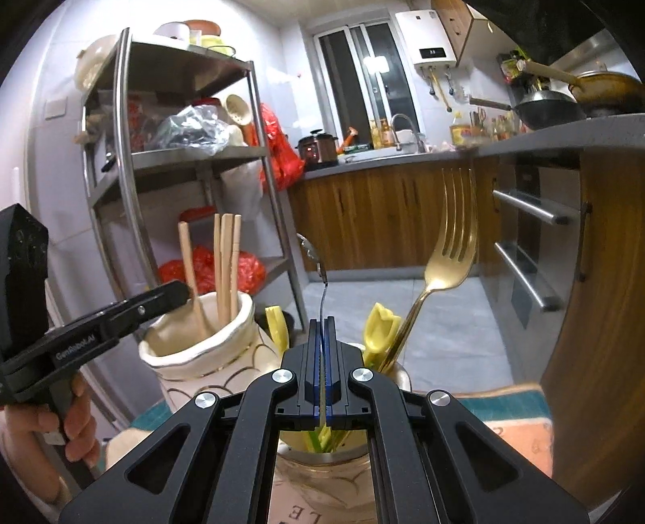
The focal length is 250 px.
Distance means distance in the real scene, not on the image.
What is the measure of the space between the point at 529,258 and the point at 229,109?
150.7 cm

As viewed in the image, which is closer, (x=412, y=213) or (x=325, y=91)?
(x=412, y=213)

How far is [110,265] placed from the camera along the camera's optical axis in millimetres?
588

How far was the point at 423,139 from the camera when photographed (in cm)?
161.4

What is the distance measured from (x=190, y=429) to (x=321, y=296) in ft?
5.22

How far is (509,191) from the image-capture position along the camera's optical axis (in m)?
0.66

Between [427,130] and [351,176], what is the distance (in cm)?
84.2

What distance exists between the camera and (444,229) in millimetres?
119

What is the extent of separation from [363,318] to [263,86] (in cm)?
169.9

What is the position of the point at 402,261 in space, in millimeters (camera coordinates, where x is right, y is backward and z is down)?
(514, -1542, -30)

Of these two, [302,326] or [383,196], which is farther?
[383,196]

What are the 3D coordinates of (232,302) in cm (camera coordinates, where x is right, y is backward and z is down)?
(-6.1, -15.9, 2.4)

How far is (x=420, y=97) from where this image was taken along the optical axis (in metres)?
1.52

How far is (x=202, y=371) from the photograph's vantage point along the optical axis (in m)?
0.11

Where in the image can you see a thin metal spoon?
(322, 271)

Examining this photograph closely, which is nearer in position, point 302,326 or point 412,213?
point 302,326

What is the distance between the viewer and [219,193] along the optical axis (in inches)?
41.05

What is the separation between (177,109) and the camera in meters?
0.78

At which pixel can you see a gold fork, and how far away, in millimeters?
[443,258], 114 millimeters

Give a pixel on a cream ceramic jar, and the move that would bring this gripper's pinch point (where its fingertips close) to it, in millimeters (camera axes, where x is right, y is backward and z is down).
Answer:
(201, 346), offset (-60, 23, 3)
